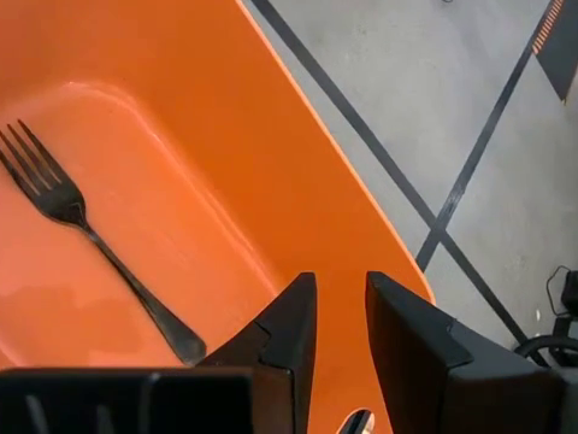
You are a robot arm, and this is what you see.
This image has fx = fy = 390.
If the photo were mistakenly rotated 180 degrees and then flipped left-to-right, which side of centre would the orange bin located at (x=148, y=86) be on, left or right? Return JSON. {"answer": "left"}
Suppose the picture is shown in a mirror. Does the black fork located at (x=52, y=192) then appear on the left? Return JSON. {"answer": "no"}
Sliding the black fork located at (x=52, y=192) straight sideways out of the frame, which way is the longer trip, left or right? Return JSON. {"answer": "right"}
